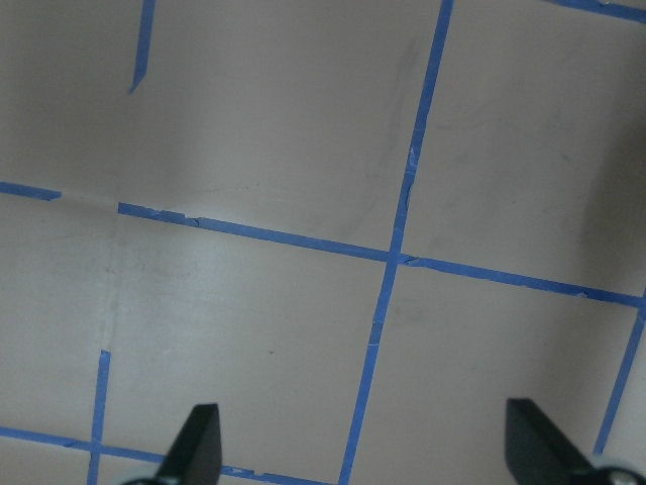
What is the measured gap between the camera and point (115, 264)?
423mm

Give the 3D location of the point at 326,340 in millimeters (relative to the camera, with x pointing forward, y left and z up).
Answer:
(433, -1, -90)

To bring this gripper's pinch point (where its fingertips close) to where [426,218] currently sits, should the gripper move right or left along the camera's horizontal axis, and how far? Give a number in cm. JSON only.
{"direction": "right", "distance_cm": 7.7}

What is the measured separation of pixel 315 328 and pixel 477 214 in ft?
0.583

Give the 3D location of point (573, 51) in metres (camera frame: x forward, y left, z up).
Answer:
(0.387, -0.206, 0.159)

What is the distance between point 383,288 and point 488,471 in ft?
0.698

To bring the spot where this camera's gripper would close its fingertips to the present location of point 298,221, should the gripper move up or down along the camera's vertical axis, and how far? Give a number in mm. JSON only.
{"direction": "up", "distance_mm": 76}

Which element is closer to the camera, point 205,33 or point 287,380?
point 205,33

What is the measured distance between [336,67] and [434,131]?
0.099 m

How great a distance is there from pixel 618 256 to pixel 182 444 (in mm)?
423

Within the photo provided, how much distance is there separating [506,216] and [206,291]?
27.5cm

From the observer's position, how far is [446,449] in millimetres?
453

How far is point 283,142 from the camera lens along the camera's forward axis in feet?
1.319

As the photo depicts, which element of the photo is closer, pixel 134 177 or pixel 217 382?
pixel 134 177

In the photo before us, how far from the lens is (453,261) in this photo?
0.419 m

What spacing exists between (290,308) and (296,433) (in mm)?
126

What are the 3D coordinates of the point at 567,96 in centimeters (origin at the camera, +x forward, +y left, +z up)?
(39.3, -20.4, 12.3)

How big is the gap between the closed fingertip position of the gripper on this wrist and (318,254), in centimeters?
26.4

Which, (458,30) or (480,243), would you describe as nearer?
(458,30)

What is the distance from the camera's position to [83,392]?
1.462 ft

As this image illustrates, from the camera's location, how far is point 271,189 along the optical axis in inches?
16.11

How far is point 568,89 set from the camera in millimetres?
392

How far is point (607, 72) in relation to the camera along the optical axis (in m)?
0.390

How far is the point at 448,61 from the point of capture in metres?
0.389

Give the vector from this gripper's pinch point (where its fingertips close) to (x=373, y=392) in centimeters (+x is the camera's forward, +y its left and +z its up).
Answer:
(28.2, -3.4, -8.4)
